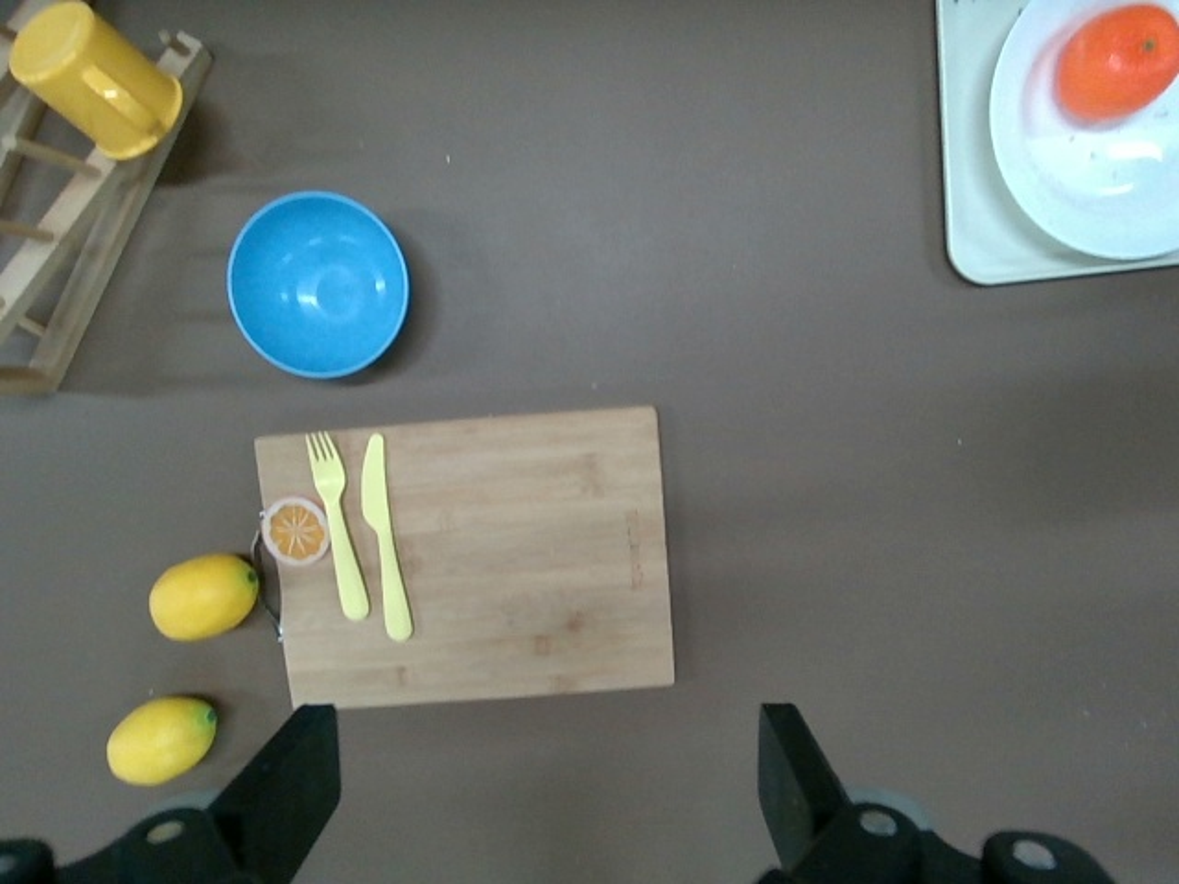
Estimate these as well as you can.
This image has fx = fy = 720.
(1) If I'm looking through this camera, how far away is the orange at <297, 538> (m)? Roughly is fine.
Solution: 0.58 m
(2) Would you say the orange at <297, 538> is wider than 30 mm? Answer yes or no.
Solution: Yes
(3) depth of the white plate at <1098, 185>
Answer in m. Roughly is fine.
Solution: 0.57 m
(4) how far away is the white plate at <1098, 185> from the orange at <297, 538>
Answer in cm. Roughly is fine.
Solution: 71 cm
